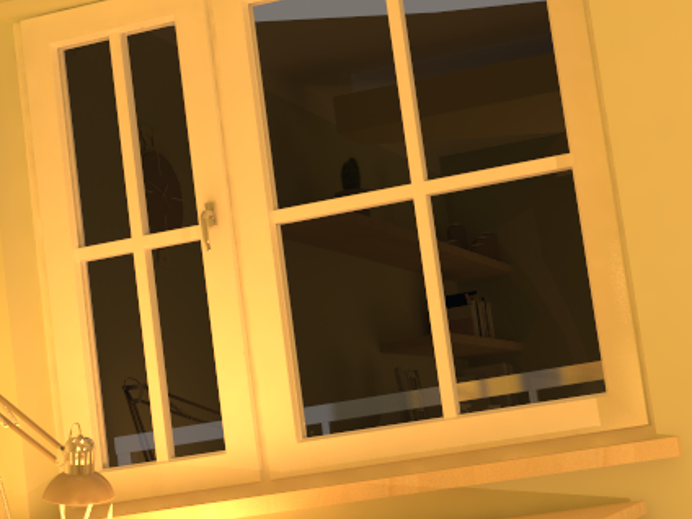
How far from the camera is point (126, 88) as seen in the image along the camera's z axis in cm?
364

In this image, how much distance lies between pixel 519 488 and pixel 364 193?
79 cm

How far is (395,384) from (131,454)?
0.69 meters

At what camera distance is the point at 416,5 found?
11.2ft

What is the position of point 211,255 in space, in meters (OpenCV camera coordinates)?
(-0.32, -0.01, 3.51)

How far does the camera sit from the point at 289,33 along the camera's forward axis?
11.5 feet

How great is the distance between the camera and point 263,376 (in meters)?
3.43

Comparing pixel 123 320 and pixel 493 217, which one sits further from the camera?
pixel 123 320

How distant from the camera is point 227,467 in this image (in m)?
3.44

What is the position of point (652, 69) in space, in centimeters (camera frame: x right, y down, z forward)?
(65, -41, 304)

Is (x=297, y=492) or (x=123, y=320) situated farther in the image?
(x=123, y=320)

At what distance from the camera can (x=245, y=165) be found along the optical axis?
3495 millimetres

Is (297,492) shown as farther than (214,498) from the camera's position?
No

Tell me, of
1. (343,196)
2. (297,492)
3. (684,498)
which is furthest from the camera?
(343,196)

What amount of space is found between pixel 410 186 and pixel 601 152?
46cm

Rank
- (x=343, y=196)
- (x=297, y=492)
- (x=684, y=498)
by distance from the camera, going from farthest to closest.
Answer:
1. (x=343, y=196)
2. (x=297, y=492)
3. (x=684, y=498)

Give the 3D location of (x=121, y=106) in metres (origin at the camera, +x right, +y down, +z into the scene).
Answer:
(-0.55, -0.38, 3.64)

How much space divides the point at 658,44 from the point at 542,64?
0.33 meters

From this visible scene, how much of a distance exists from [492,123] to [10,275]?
3.99 ft

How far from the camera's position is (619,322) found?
3141mm

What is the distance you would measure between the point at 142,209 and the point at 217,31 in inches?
18.5

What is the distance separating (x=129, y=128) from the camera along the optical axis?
3628mm

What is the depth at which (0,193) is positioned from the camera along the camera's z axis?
142 inches
